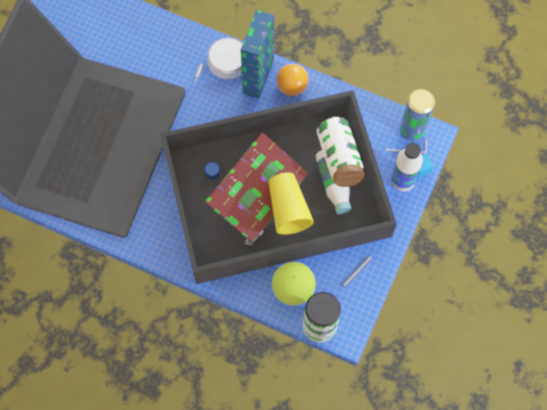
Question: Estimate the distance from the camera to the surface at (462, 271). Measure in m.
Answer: 2.76 metres

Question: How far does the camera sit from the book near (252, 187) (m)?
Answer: 1.92 metres

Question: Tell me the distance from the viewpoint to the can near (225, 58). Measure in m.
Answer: 2.07 metres

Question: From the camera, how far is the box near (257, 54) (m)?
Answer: 1.91 metres

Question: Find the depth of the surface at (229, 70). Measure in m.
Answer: 2.06 metres

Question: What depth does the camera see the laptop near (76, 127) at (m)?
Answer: 2.04 metres

